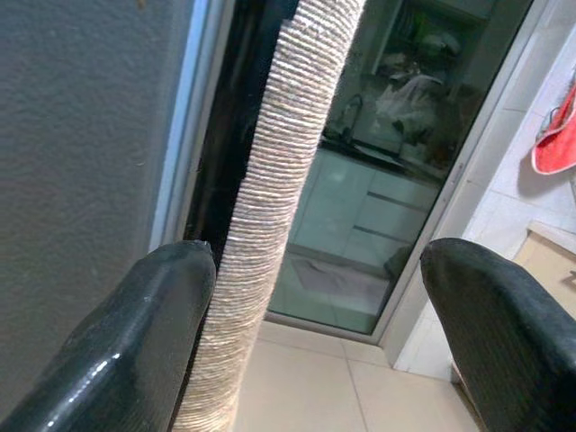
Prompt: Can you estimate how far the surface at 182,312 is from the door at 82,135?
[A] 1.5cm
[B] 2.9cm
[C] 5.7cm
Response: [C] 5.7cm

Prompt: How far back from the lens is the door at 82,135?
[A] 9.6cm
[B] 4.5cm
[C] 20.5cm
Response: [A] 9.6cm

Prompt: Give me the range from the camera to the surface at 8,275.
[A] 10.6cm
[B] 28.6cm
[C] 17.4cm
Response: [A] 10.6cm

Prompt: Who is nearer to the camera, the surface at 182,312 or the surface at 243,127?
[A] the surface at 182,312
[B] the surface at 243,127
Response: [A] the surface at 182,312

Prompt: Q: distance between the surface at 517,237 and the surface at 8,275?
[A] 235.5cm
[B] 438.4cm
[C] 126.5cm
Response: [C] 126.5cm

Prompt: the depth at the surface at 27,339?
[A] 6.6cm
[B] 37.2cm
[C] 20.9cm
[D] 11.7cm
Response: [D] 11.7cm

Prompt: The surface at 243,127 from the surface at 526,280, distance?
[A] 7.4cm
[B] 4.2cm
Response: [A] 7.4cm

